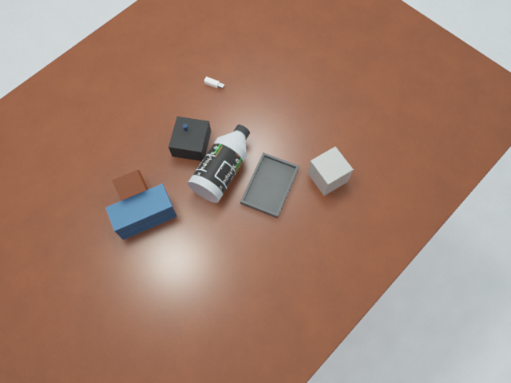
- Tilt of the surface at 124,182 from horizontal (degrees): 26
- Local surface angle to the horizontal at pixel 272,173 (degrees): 0
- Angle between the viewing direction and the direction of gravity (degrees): 22
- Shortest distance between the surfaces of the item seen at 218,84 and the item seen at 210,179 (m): 0.114
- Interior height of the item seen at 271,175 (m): 0.008
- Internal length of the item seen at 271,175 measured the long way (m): 0.103
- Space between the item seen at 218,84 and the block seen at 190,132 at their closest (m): 0.101
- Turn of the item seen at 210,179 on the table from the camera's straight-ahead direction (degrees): 30
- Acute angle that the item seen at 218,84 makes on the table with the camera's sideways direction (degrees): 24
